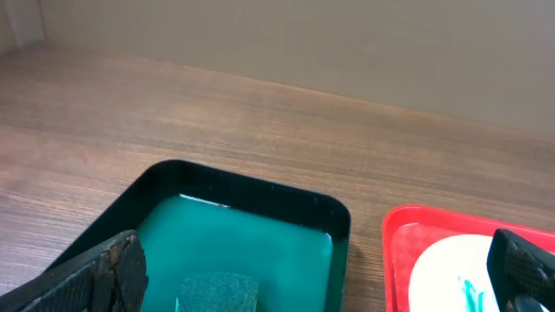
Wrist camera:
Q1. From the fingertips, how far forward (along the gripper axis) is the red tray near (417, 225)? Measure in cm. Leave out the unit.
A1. 20.5

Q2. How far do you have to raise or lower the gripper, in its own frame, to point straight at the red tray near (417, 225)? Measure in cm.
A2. 17.6 down

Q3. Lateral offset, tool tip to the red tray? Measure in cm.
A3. 10.2 right

